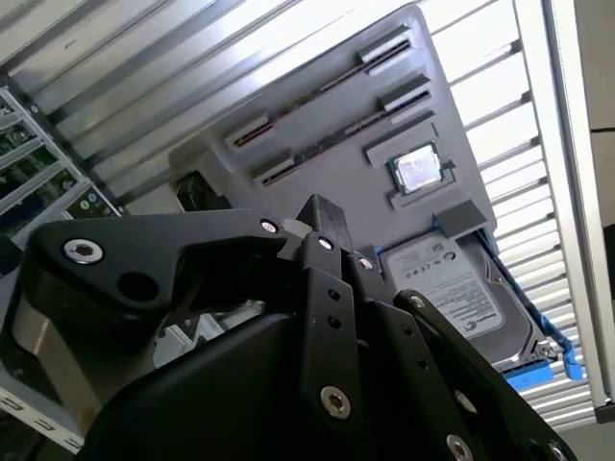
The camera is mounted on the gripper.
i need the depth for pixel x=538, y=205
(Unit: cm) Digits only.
33.7

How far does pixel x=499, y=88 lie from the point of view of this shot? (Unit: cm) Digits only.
28.3

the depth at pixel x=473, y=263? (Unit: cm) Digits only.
28.5

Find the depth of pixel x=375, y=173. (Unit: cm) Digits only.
31.1

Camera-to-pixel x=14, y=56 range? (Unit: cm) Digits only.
26.5

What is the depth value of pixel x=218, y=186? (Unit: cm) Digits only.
28.5

